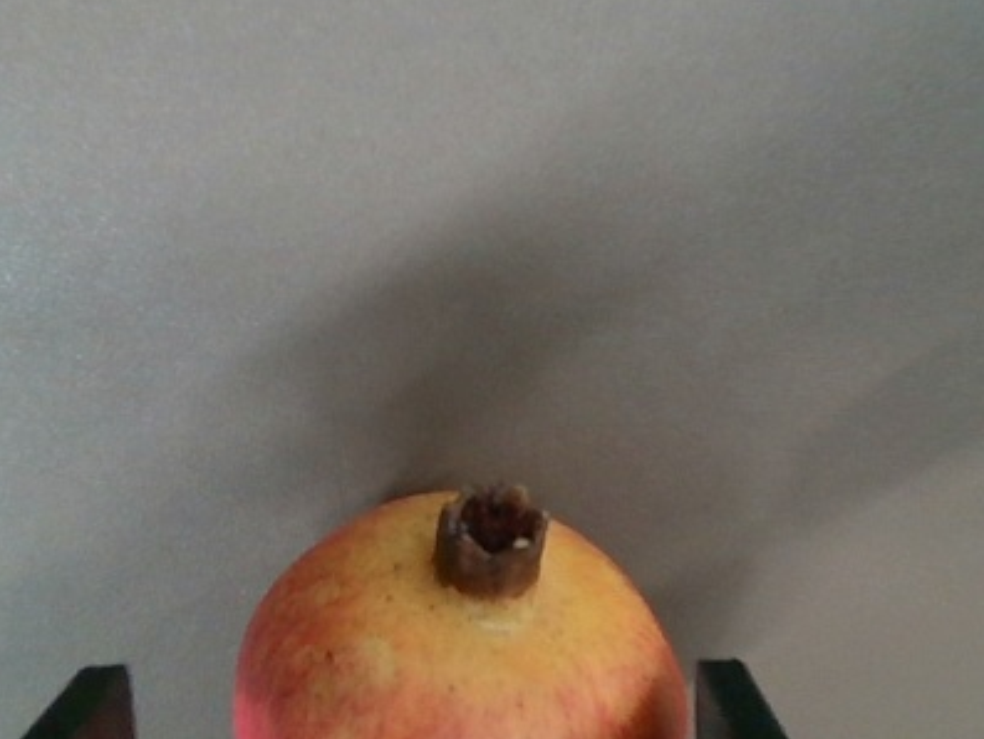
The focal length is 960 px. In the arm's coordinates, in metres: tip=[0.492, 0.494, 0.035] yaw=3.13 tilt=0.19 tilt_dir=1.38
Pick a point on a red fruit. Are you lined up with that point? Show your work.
Red fruit: pixel (464, 710)
Where the gripper would land: (415, 680)
Gap right in the image ≈ 0.010 m
Gap up in the image ≈ 0.014 m (as if seen from straight overhead; perspective puts the point's pixel below the landing spot)
Image right, in the arm's axes = (cos(yaw), sin(yaw)) = (cos(3.13), sin(3.13)) = (-1.000, 0.012)
Image up, in the arm's axes = (-sin(yaw), cos(yaw)) = (-0.012, -1.000)
Move = gap right × image right + gap up × image up = 0.010 × (-1.000, 0.012) + 0.014 × (-0.012, -1.000) = (-0.010, -0.014) m
Target = tip + move = (0.492, 0.494) + (-0.010, -0.014) = (0.482, 0.480) m
Length of the move = √((-0.010)² + (-0.014)²) = 0.017 m
Lined up (within 0.02 m)? 0.017 < 0.02, so yes
